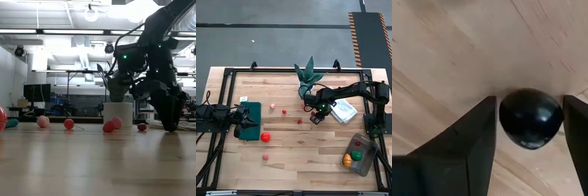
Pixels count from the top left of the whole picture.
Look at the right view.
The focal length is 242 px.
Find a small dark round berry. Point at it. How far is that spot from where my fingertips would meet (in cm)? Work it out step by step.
Where the fingertips would meet: at (533, 105), depth ≈ 10.9 cm
Small dark round berry: at (529, 117), depth ≈ 9.4 cm
Ahead = object depth - fingertip depth = 9.4 - 10.9 = -1.5 cm
Right of the fingertips ≈ -0.3 cm
Down from the fingertips ≈ 0.2 cm
Straight-line distance = √(ahead² + right² + down²) = √((-1.5)² + (-0.3)² + 0.2²) = 1.5 cm
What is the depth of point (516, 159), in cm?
13.3
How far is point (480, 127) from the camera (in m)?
0.074
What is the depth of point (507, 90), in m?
0.111
